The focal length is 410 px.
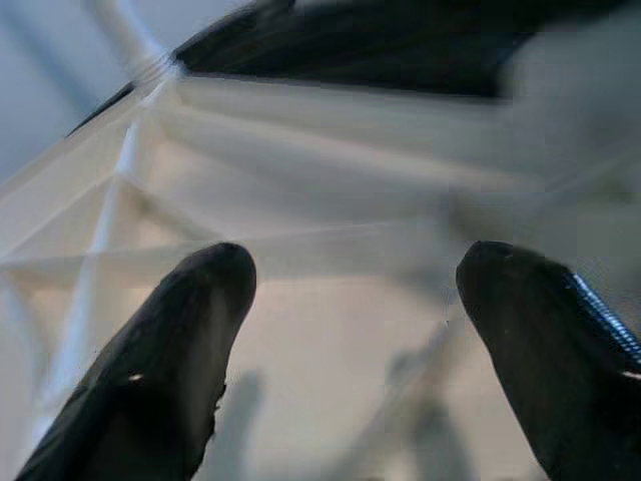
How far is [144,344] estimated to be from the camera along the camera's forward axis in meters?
0.060

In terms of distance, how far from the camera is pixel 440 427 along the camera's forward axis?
11.3cm

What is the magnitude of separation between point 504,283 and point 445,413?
0.054 metres

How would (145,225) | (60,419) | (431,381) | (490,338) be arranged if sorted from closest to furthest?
(60,419) < (490,338) < (431,381) < (145,225)

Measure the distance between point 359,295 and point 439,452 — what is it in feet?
0.201

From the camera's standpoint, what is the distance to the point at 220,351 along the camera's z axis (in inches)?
3.11

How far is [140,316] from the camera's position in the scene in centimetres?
6.6

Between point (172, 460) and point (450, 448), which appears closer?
point (172, 460)

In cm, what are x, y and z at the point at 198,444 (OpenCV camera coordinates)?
(-2.1, 3.5, 6.9)

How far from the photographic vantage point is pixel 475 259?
0.300ft

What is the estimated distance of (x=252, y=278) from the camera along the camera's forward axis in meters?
0.101

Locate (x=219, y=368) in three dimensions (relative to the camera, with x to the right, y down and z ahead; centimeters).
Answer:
(-2.0, 2.5, 7.8)

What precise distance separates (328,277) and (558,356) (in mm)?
107

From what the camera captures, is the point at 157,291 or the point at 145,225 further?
the point at 145,225

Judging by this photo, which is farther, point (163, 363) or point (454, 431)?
point (454, 431)

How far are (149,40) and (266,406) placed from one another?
1.164 ft

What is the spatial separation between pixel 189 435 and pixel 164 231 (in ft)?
0.609

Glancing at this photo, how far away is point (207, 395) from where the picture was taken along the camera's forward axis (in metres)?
0.072

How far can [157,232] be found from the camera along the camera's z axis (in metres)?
0.235

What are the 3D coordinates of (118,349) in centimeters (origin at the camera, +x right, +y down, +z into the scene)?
(-3.0, 1.7, 6.1)

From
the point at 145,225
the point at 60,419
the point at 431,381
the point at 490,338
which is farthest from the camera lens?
the point at 145,225

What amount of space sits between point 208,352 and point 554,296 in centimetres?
6.0

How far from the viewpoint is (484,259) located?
3.46 inches
